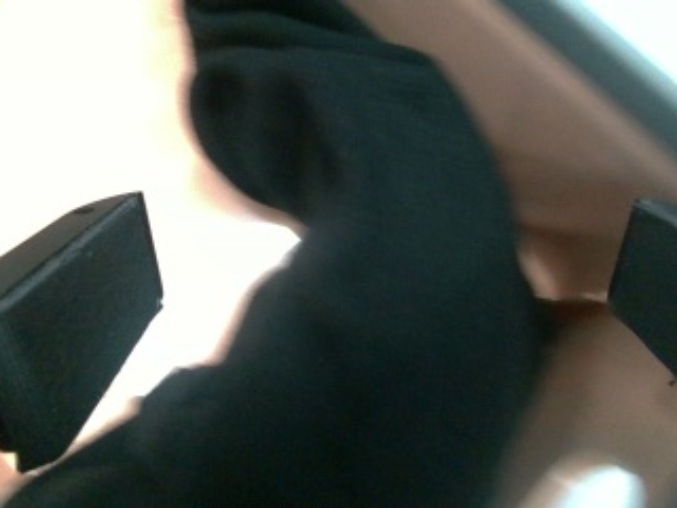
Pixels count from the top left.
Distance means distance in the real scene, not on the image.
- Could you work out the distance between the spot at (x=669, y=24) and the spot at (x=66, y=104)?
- Approx. 24 centimetres.
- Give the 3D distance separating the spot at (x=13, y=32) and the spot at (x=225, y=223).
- Approx. 12 centimetres.
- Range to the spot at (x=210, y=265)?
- Approx. 17 centimetres.
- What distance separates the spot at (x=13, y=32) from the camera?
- Approx. 18 centimetres.
